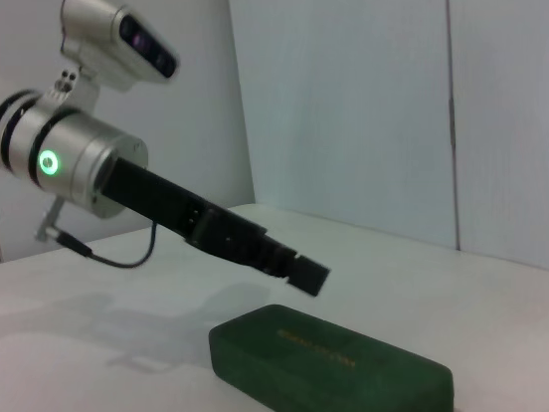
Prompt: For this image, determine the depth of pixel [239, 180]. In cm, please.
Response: 98.2 centimetres

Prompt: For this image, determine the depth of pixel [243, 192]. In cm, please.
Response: 98.9 centimetres

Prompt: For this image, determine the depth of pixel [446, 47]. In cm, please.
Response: 59.9 centimetres

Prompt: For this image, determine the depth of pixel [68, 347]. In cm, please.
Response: 50.4 centimetres

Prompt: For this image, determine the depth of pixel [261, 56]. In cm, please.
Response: 86.5 centimetres

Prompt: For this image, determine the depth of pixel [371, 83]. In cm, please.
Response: 69.5 centimetres

